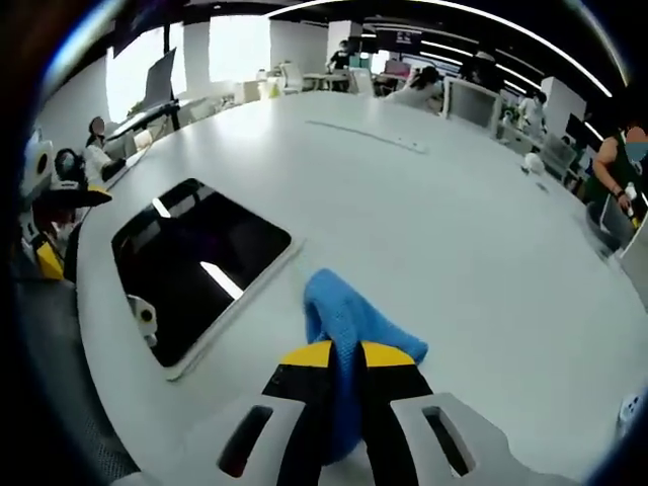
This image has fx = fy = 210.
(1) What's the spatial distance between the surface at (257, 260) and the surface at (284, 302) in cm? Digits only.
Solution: 4.3
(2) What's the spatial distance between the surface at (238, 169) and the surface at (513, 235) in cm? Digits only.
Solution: 40.6
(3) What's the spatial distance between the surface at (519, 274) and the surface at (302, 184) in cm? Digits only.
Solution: 28.3
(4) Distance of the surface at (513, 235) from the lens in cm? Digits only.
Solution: 22.2
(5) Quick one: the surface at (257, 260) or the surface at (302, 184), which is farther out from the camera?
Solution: surface at (302, 184)
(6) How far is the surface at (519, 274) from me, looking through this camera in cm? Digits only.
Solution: 17.7
